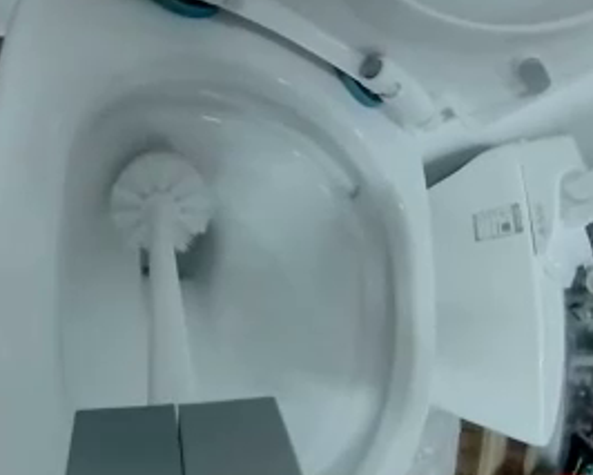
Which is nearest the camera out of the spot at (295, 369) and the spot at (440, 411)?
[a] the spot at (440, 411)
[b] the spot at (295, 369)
b
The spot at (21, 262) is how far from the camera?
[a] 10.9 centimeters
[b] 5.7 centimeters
a
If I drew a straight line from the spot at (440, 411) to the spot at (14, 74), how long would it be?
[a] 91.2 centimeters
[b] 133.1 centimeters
b
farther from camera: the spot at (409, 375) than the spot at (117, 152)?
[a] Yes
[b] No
a
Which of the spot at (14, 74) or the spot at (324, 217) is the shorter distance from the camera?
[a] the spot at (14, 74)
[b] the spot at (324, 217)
a
